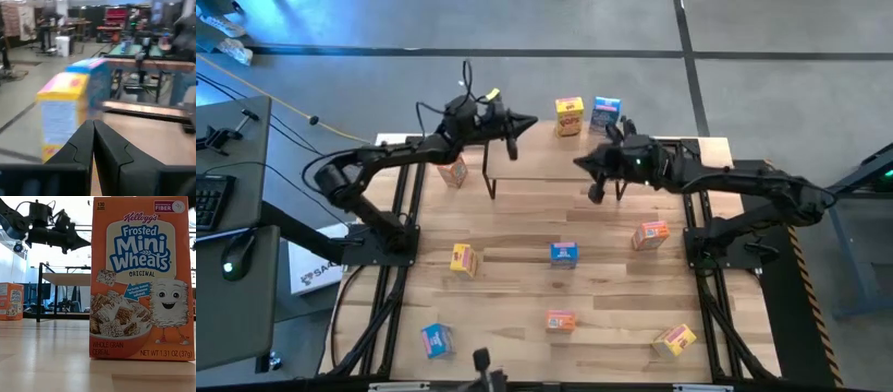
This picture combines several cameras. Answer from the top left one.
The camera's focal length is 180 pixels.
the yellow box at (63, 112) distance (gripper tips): 6.6 centimetres
